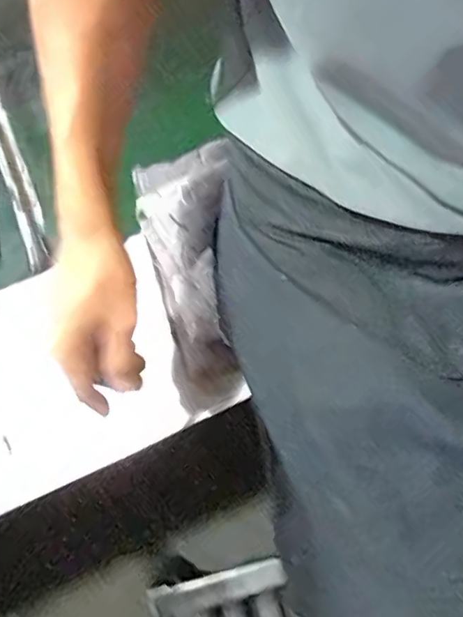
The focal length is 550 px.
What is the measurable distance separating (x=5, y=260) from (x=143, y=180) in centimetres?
20.4

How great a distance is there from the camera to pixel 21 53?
0.74 meters

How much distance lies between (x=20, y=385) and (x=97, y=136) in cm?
34.1

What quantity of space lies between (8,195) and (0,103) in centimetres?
14.6

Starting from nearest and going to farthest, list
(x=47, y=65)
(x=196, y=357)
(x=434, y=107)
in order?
(x=434, y=107)
(x=47, y=65)
(x=196, y=357)

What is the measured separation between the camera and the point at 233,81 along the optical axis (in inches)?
16.06

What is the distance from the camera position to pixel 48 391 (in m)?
0.61

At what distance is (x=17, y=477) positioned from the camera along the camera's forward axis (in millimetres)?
599

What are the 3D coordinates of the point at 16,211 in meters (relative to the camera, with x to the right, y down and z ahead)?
(-0.268, -0.124, 0.679)

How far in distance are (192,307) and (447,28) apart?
1.271ft

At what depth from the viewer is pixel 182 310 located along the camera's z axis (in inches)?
23.25

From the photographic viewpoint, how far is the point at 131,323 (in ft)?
1.31

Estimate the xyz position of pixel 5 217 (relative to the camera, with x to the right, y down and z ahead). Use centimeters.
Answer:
(-28.1, -11.7, 67.9)

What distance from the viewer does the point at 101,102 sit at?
0.37 metres

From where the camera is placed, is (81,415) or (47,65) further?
(81,415)

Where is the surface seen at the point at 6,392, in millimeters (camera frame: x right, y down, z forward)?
(-243, 86, 609)

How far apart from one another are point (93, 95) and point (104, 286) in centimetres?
13.0

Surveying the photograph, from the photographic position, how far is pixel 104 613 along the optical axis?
3.975 feet

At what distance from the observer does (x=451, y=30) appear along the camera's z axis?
0.25m

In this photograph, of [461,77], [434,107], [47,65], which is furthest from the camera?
[47,65]

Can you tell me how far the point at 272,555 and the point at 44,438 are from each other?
59.1 centimetres

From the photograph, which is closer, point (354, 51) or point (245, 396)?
point (354, 51)
